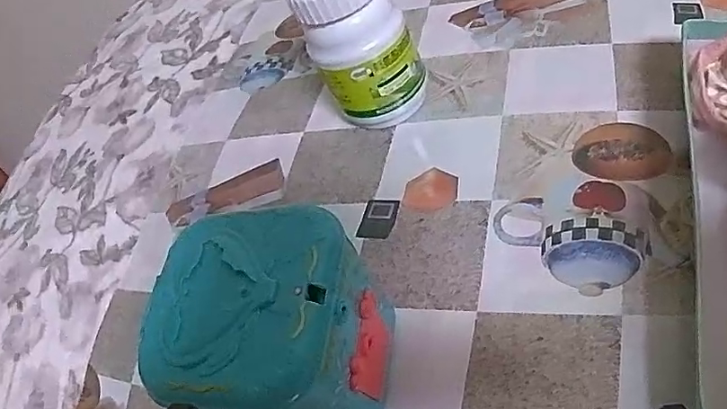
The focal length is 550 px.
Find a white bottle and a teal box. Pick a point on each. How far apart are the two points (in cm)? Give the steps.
White bottle: at (359, 42), depth ≈ 27.6 cm
Teal box: at (263, 322), depth ≈ 17.6 cm
Difference across the image ≈ 13.6 cm
Depth difference = 27.6 − 17.6 = 10.0 cm
Straight-line distance = √(difference across the image² + depth difference²) = √(13.6² + 10.0²) = 16.9 cm
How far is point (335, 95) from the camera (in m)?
0.313
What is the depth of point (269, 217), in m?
0.200
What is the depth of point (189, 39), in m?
0.499
